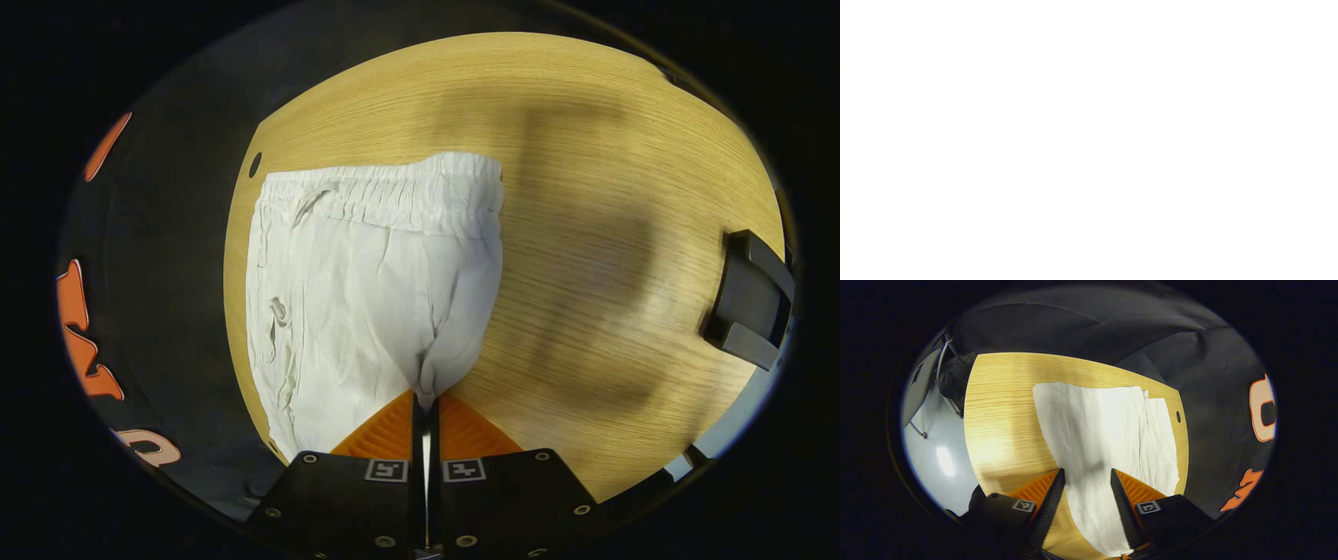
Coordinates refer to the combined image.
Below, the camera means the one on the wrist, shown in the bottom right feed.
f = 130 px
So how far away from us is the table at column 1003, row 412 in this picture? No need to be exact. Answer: approx. 12 cm
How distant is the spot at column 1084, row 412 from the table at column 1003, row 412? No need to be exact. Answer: approx. 11 cm
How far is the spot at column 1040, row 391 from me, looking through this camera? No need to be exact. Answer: approx. 15 cm
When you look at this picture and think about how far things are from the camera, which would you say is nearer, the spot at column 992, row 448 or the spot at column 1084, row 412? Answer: the spot at column 992, row 448
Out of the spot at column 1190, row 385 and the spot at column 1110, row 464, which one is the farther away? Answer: the spot at column 1190, row 385
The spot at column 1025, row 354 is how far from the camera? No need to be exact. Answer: approx. 14 cm
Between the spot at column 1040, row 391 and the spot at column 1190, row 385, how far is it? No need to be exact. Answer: approx. 66 cm
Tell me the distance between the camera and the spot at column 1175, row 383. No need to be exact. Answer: approx. 51 cm
